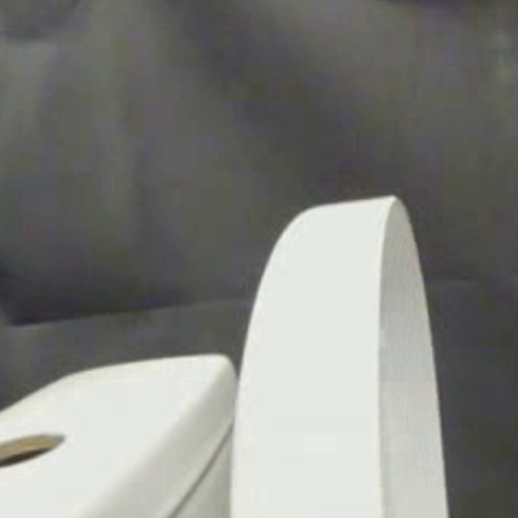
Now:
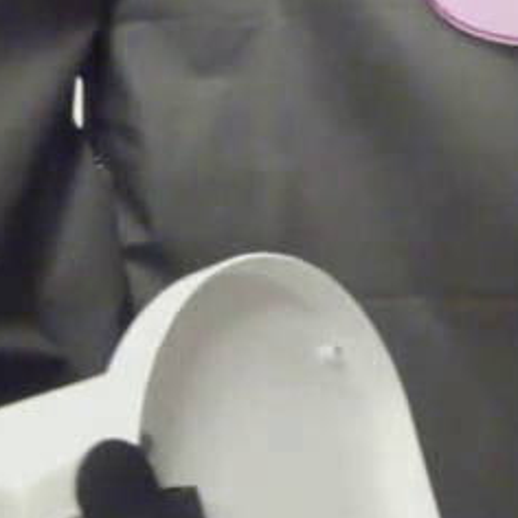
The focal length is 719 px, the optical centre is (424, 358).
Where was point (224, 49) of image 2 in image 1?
[53, 8]
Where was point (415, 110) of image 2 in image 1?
[284, 66]
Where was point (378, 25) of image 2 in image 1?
out of view
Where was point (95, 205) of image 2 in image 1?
out of view
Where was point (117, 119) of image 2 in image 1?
out of view
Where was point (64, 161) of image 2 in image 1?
out of view
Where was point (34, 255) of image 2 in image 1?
out of view
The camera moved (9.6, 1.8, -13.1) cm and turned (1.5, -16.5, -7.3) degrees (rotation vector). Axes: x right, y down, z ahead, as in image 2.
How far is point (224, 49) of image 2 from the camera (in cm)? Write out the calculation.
In image 1: (53, 8)
Lens distortion: too large to triangulate
Depth: about 71.8 cm
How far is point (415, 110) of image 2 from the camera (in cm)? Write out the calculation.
In image 1: (284, 66)
Lens distortion: too large to triangulate
Depth: about 73.7 cm
